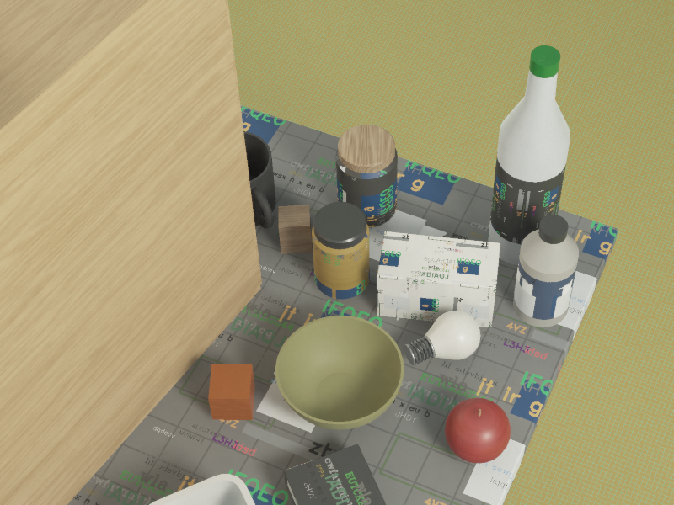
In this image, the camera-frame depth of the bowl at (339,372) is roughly 1.5 m.
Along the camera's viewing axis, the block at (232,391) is 1.4 m out.
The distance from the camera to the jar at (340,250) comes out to 1.4 m.
